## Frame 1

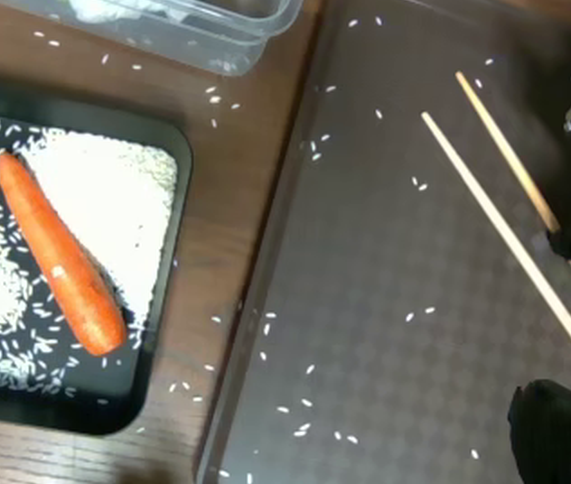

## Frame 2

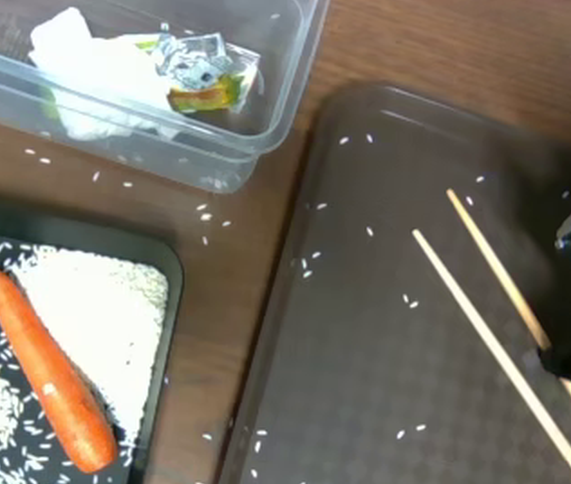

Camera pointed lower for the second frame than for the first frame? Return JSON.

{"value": "no"}

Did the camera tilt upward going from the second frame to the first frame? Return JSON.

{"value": "no"}

